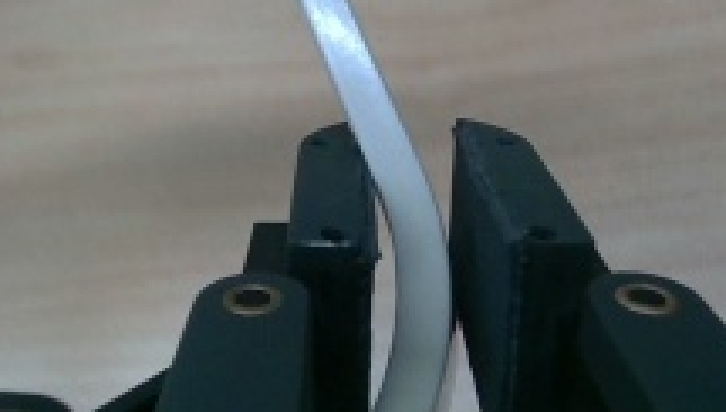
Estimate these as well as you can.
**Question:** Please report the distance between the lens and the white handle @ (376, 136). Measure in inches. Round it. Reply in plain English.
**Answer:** Seen from the camera, the white handle @ (376, 136) lies at a depth of 4 inches.

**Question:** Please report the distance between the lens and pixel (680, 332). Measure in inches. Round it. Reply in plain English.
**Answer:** Seen from the camera, pixel (680, 332) lies at a depth of 3 inches.

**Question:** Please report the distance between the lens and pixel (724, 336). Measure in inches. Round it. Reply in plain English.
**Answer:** Seen from the camera, pixel (724, 336) lies at a depth of 3 inches.

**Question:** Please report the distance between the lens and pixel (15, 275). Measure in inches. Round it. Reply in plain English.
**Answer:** Seen from the camera, pixel (15, 275) lies at a depth of 9 inches.

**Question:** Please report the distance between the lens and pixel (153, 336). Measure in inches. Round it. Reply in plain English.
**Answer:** Seen from the camera, pixel (153, 336) lies at a depth of 8 inches.

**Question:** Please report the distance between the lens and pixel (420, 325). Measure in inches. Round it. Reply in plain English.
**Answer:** Seen from the camera, pixel (420, 325) lies at a depth of 4 inches.

